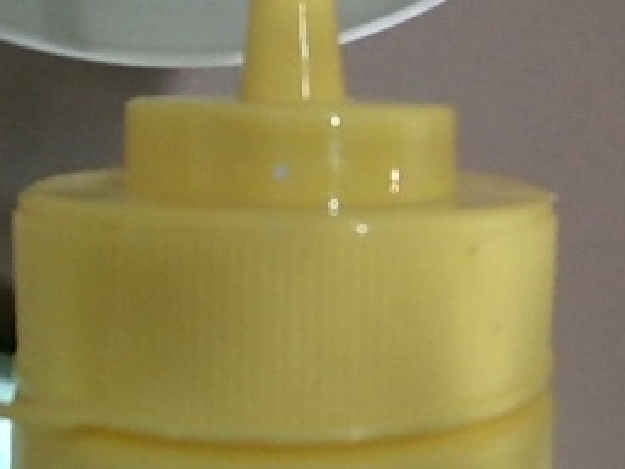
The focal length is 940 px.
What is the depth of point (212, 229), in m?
0.08
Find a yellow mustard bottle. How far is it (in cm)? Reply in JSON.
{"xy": [285, 321], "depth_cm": 8.3}
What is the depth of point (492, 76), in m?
0.26
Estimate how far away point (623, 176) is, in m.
0.30
